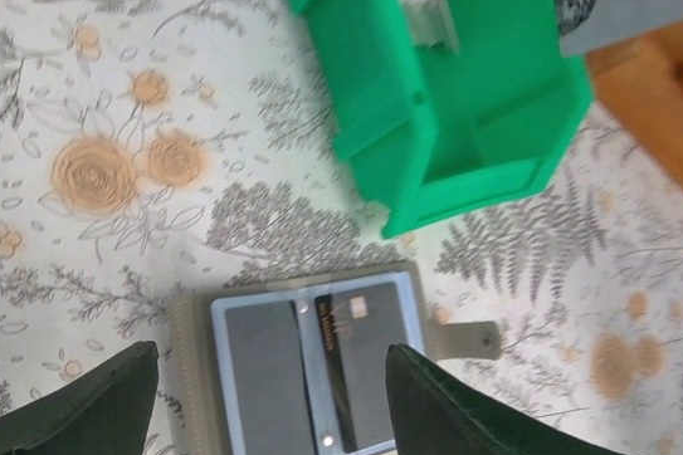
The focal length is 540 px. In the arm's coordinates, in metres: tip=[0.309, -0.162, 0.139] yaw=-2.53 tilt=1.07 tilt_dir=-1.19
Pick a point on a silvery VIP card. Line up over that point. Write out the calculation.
Silvery VIP card: pixel (609, 8)
Going straight down, the gripper lands at: (186, 358)
Error right in the picture: about 0.173 m
Error up in the picture: about 0.162 m
Picture right, in the arm's axes = (cos(yaw), sin(yaw)) = (cos(-2.53), sin(-2.53)) = (-0.819, -0.574)
Picture up, in the arm's axes = (-sin(yaw), cos(yaw)) = (0.574, -0.819)
Move = error right * picture right + error up * picture up = 0.173 * (-0.819, -0.574) + 0.162 * (0.574, -0.819) = (-0.049, -0.232) m
New position = tip + move = (0.309, -0.162) + (-0.049, -0.232) = (0.260, -0.394) m
Length of the move = sqrt((-0.049)^2 + (-0.232)^2) = 0.237 m
Lined up before the move (within 0.02 m)? 0.237 >= 0.02, so no
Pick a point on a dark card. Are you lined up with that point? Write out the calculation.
Dark card: pixel (361, 319)
Going straight down, the gripper lands at: (186, 358)
Error right in the picture: about 0.100 m
Error up in the picture: about 0.023 m
Picture right, in the arm's axes = (cos(yaw), sin(yaw)) = (cos(-2.53), sin(-2.53)) = (-0.819, -0.574)
Picture up, in the arm's axes = (-sin(yaw), cos(yaw)) = (0.574, -0.819)
Move = error right * picture right + error up * picture up = 0.100 * (-0.819, -0.574) + 0.023 * (0.574, -0.819) = (-0.069, -0.076) m
New position = tip + move = (0.309, -0.162) + (-0.069, -0.076) = (0.240, -0.238) m
Length of the move = sqrt((-0.069)^2 + (-0.076)^2) = 0.103 m
Lined up (within 0.02 m)? 0.103 >= 0.02, so no
